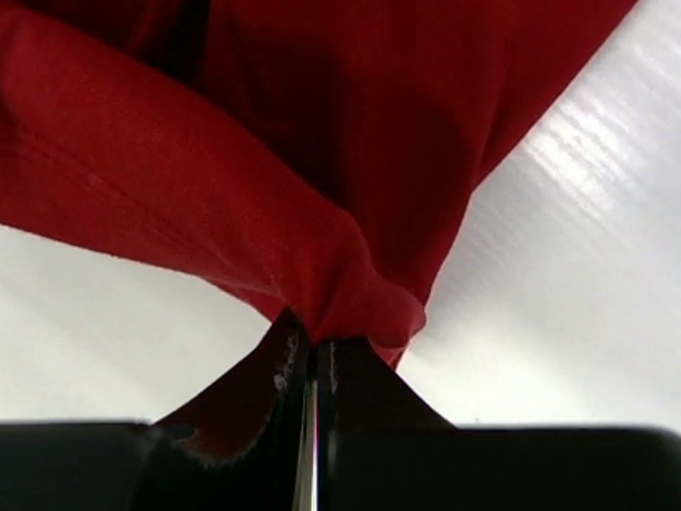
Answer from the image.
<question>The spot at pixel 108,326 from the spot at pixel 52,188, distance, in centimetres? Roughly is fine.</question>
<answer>15 cm</answer>
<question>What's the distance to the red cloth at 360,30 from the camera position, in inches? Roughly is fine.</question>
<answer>6 in</answer>
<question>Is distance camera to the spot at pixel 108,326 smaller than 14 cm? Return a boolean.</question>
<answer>false</answer>
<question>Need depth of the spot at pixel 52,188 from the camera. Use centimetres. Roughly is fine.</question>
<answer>17 cm</answer>
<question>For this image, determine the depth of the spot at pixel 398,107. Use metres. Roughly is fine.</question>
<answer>0.17 m</answer>
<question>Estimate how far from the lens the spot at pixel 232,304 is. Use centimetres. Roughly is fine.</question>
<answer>27 cm</answer>
